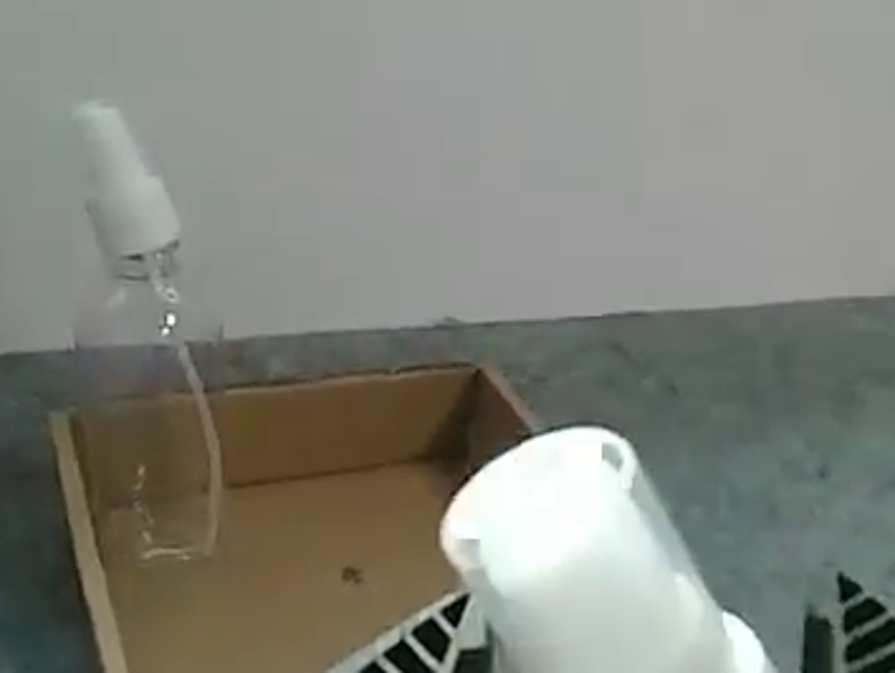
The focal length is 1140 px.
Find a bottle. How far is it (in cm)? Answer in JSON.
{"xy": [142, 337], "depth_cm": 33.0}
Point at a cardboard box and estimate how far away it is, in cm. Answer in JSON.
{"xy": [345, 469], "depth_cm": 39.4}
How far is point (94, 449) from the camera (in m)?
0.344
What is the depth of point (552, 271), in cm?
54.8
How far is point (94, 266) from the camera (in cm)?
46.0
